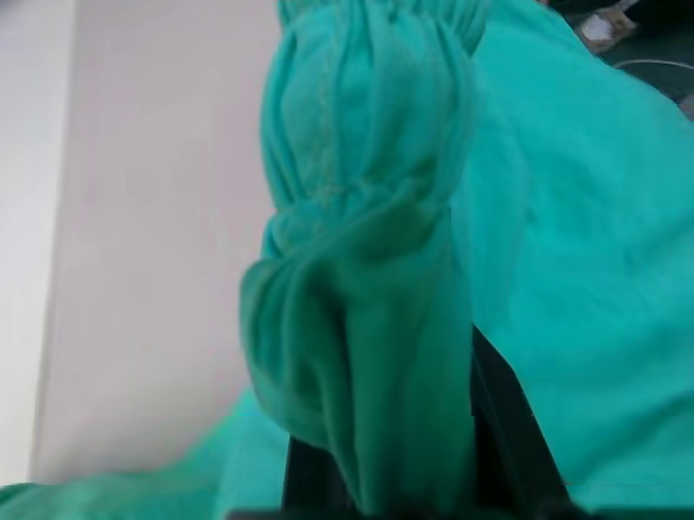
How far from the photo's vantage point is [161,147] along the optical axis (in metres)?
0.30

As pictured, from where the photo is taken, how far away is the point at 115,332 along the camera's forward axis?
9.51 inches

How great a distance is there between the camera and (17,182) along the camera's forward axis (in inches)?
12.83

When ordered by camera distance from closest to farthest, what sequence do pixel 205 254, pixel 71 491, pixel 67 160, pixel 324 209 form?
pixel 324 209 < pixel 71 491 < pixel 205 254 < pixel 67 160

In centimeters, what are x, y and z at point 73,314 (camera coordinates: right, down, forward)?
(-16.1, 3.4, 25.4)

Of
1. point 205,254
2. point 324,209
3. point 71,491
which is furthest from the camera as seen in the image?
point 205,254

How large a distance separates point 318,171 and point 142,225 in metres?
0.25

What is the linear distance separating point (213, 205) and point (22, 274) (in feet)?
0.45

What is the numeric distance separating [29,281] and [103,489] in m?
0.17

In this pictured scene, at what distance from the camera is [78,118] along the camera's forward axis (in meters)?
0.35

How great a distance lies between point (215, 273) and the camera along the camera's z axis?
0.24 metres

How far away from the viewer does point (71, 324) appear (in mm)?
251

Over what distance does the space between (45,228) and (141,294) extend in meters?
0.11

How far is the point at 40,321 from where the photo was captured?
25.7 centimetres

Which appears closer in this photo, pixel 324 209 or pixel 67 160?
pixel 324 209

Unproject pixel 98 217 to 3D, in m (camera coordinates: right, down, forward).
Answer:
(-0.166, -0.028, 0.288)

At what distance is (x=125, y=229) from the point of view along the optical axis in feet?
0.91

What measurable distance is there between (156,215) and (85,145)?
0.11m

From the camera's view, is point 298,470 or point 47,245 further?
point 47,245

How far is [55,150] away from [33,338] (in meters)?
0.16

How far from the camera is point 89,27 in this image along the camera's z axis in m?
0.41

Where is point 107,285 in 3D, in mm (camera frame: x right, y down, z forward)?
(-143, 16, 258)

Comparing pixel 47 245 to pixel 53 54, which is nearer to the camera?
pixel 47 245
